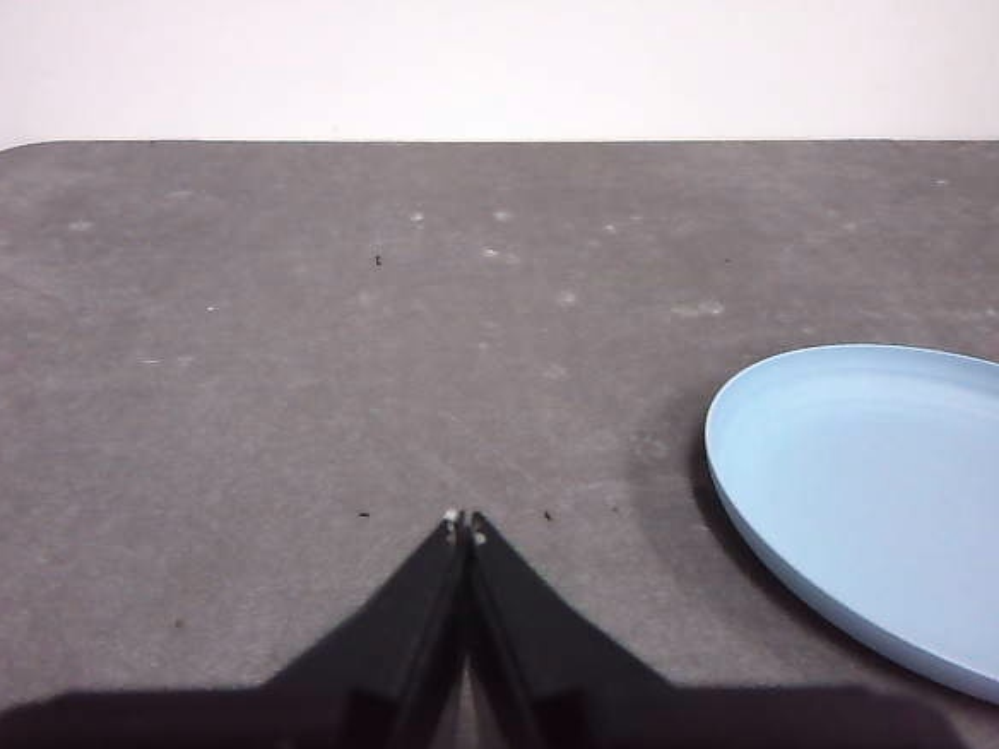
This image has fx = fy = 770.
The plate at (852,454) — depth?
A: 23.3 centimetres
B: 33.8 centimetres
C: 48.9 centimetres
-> B
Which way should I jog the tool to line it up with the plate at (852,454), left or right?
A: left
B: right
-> B
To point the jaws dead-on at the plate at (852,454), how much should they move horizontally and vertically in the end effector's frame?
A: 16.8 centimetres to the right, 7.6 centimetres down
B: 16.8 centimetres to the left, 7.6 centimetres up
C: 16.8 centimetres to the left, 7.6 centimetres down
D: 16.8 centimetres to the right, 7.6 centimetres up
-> A
